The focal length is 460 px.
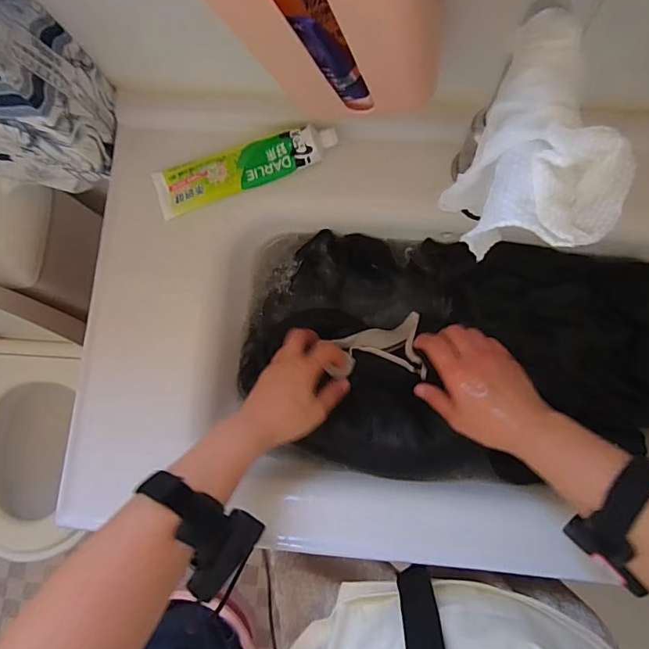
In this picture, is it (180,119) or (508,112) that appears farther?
(180,119)

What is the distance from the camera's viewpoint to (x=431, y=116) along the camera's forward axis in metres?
0.475

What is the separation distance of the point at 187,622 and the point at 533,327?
1044 mm

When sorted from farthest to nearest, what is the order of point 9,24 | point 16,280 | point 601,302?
1. point 16,280
2. point 601,302
3. point 9,24

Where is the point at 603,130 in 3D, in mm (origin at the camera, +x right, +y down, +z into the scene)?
(137, -95, 218)

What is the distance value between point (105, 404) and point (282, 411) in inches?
8.55

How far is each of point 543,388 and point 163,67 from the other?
1.754 feet

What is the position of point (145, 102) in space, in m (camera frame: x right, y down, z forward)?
(-0.192, -0.241, 0.518)

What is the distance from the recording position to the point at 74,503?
0.492 meters

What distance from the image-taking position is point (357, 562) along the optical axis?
0.551 m

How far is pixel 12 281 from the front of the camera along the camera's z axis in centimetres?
70.8

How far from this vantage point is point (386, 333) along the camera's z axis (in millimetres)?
526

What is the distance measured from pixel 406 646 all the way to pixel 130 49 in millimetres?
607

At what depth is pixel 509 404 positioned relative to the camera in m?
0.397

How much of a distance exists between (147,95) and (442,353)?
1.369 ft

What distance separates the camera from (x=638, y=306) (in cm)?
49.3

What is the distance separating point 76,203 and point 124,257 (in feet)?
1.070

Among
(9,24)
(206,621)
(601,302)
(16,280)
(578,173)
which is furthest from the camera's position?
(206,621)

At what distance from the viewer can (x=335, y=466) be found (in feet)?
1.655

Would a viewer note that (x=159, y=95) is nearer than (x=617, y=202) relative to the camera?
No

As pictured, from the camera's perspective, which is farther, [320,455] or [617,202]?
[320,455]

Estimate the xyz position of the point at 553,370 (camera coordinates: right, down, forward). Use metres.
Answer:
(0.256, 0.051, 0.495)

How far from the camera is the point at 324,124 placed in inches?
19.61
